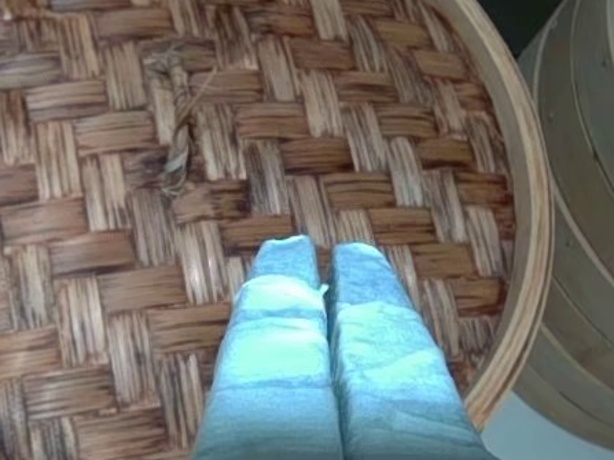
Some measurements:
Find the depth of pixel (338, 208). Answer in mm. That's 285 mm.
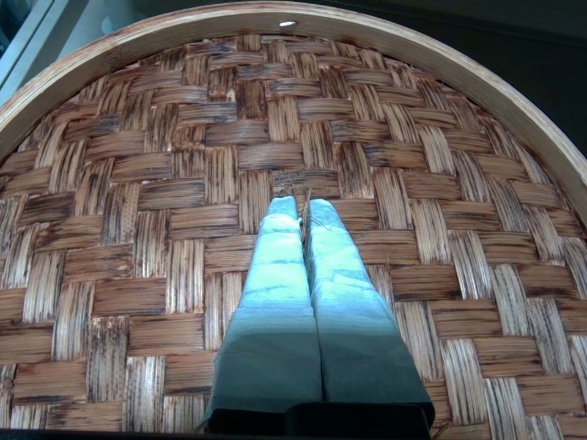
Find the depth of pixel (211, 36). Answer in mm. That's 201 mm.
